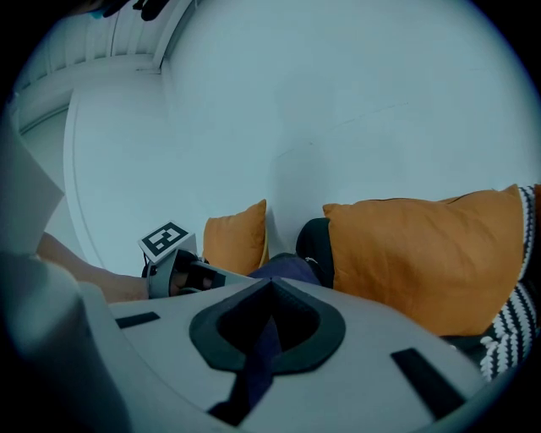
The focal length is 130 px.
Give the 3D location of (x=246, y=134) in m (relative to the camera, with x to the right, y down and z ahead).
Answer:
(-0.117, -0.373, 0.527)

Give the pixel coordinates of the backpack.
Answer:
[283, 270]

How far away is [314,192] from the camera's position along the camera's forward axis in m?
0.47

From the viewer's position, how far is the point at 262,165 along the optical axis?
544 millimetres

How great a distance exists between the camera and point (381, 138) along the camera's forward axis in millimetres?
269

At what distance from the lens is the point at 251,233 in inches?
20.60

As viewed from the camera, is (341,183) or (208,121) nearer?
(341,183)

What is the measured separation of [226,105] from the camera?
0.51 metres

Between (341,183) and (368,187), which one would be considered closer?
(368,187)

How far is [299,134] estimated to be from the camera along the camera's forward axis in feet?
1.36

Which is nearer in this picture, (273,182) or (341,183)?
(341,183)

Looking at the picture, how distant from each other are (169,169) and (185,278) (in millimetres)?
1169

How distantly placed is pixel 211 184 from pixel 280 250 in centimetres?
61.5

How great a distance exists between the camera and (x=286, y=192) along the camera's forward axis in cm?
53.5

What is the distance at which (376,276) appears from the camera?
20.6cm

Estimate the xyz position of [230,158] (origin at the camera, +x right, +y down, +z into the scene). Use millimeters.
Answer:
(-221, -305, 631)

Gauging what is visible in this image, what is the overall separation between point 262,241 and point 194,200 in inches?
32.54

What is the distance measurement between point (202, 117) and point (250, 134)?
0.45 metres
